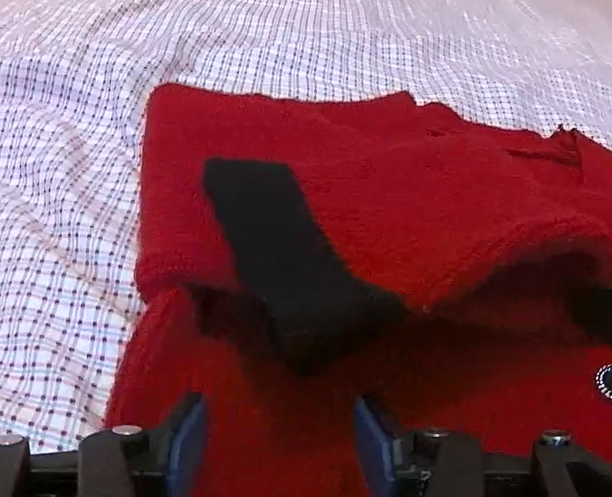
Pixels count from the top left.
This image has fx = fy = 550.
Could you work out the distance between the spot at (357, 377) and the spot at (77, 436) (cm)? Leave out the unit.
Answer:
10
From the camera's point of view, is the spot at (233, 222) or the spot at (498, 482) farther away?
Answer:
spot at (233, 222)
In this picture, how far from the camera is the spot at (106, 463) (cm)? Leave out the unit.
Answer:
9
Is the spot at (77, 436) more distant from the camera than 30 centimetres? Return a boolean.
Answer:
false
Calculate the distance from the spot at (498, 482) to the spot at (265, 344). Measure in cm. Leave out the unit.
Answer:
12
Report the depth value at the spot at (265, 344). Measure in cm. Leave out the unit.
Answer:
20
